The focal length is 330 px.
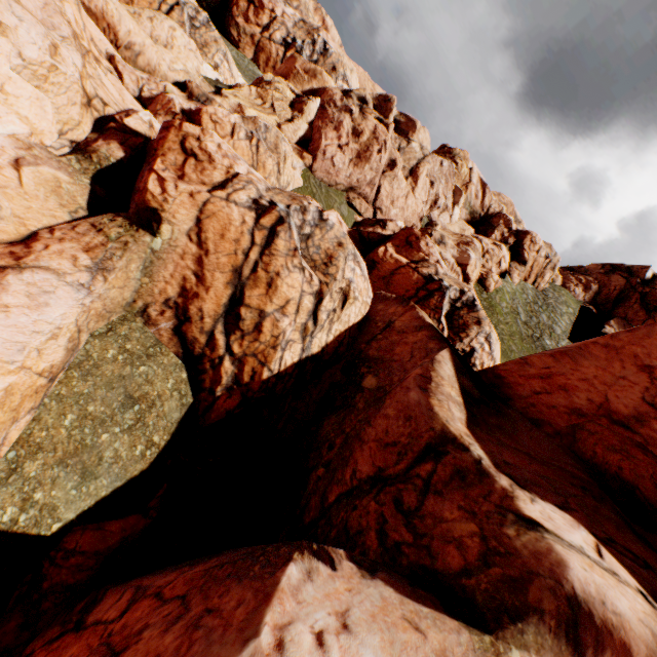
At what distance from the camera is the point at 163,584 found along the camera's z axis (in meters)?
6.93

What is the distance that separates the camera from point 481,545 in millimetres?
7137

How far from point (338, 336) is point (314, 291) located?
9.89 ft

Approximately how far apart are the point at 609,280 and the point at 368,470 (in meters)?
65.2

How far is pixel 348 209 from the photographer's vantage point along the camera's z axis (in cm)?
2542

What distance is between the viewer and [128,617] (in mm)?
6090

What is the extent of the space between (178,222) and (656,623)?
1642cm

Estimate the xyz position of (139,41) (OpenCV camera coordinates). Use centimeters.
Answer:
(-1034, -1567, 1794)

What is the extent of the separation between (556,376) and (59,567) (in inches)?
788

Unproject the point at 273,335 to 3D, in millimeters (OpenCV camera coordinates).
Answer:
(-2181, 265, 13047)

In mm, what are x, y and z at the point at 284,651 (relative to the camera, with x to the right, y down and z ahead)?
(-597, 4419, 4496)

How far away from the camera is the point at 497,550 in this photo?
22.8 ft

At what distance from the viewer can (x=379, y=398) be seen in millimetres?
13492

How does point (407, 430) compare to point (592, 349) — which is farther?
point (592, 349)

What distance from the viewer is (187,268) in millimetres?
12320

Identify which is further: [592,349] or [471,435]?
[592,349]

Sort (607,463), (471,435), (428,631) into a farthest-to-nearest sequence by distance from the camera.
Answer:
(607,463)
(471,435)
(428,631)

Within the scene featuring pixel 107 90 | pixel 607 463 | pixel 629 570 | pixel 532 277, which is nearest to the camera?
pixel 629 570

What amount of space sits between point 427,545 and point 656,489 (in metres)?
11.2

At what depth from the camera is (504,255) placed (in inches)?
1678

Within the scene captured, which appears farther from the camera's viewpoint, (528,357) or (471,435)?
(528,357)

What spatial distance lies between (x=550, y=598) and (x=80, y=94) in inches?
815

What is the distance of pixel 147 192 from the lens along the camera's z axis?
11891mm
